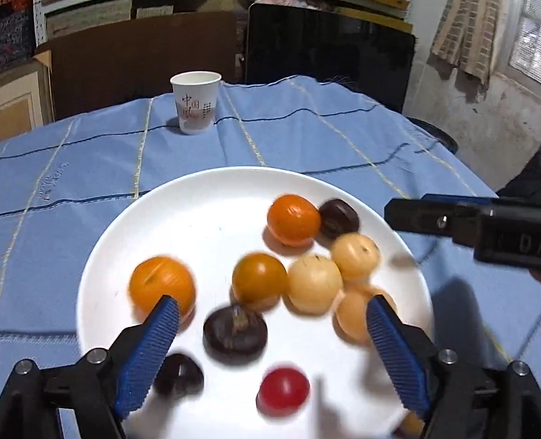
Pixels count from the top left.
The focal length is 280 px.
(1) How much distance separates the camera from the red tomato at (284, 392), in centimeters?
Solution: 13
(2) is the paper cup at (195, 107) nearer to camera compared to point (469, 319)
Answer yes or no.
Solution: no
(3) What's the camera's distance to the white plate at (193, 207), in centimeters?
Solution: 25
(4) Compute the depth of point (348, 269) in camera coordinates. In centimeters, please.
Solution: 20
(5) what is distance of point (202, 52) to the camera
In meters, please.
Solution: 1.04
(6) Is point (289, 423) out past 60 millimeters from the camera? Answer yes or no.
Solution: yes
